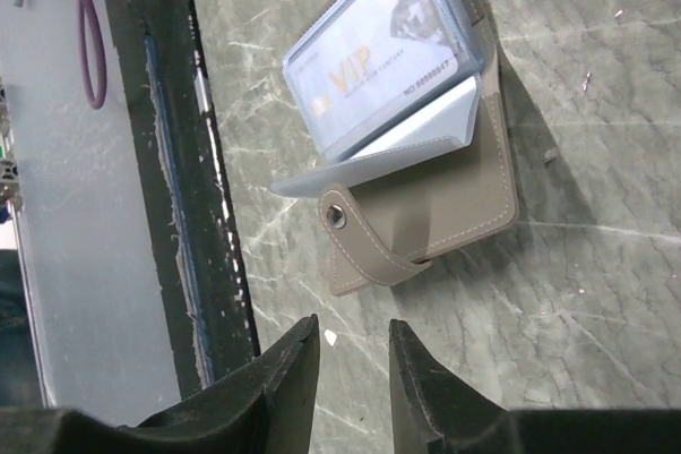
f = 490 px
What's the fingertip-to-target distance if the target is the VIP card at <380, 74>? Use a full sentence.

The VIP card at <380, 74> lies roughly 132 mm from the fingertips.

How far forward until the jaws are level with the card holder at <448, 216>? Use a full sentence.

The approach depth from the fingertips to the card holder at <448, 216> is about 60 mm.

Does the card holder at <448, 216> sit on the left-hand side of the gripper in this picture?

no

